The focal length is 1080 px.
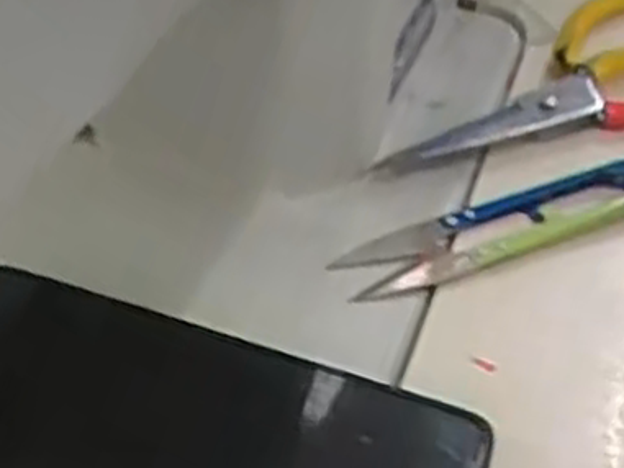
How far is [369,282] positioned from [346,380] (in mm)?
56

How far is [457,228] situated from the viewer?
1.228 feet

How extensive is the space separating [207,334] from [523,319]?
0.104 metres

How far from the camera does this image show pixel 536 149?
0.417 meters

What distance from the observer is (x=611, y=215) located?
390mm

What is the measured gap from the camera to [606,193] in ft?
1.295

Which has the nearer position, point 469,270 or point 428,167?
point 469,270

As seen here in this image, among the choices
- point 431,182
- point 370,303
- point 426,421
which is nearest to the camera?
point 426,421

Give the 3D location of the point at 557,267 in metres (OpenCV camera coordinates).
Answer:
(0.081, 0.011, 0.370)

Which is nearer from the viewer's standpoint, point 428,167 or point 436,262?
point 436,262

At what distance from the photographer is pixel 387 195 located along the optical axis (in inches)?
15.41

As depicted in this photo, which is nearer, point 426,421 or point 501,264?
point 426,421

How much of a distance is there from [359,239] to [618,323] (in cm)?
8.7

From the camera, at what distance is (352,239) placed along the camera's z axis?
0.372 meters

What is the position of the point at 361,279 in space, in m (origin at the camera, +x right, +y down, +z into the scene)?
(0.016, 0.015, 0.361)

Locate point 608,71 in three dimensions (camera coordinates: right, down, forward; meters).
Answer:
(0.118, -0.066, 0.452)

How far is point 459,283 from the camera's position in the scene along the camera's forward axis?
0.360 meters

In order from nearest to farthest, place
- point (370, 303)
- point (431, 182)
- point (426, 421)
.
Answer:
point (426, 421)
point (370, 303)
point (431, 182)

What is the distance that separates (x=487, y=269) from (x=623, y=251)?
0.051 meters

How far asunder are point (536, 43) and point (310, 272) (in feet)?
0.643

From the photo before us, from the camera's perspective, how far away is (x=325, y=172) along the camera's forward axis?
38.1 cm

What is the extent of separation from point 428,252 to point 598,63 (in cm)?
13.3

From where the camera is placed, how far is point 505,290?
14.16 inches
